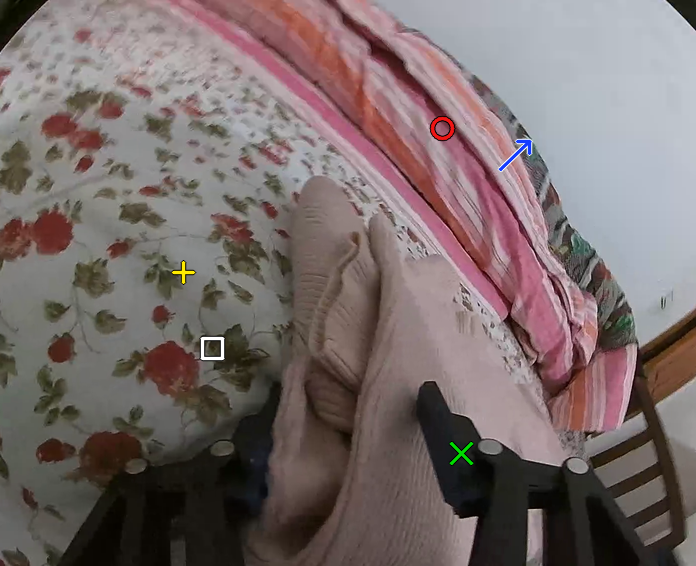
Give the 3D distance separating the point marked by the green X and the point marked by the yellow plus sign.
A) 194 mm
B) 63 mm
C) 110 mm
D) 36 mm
C
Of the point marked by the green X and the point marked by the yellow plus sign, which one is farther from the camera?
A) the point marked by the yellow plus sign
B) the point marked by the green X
A
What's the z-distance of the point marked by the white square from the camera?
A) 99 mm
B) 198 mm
A
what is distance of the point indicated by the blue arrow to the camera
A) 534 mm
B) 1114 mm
A
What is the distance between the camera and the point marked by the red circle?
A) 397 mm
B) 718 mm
A
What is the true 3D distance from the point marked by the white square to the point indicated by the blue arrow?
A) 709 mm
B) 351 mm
A
